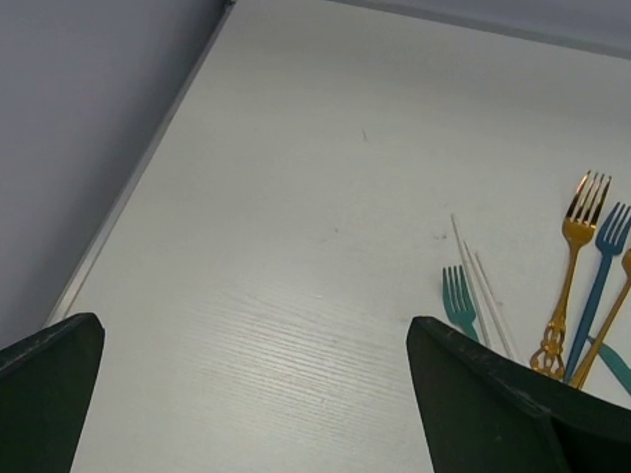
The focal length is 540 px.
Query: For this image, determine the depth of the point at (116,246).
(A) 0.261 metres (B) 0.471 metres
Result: B
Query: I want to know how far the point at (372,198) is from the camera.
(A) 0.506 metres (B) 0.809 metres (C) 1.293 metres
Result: A
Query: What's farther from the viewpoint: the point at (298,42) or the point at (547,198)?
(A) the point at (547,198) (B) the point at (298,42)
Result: B
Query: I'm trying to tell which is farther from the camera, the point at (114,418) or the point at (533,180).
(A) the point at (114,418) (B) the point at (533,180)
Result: B
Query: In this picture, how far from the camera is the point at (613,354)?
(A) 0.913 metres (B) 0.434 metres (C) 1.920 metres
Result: B
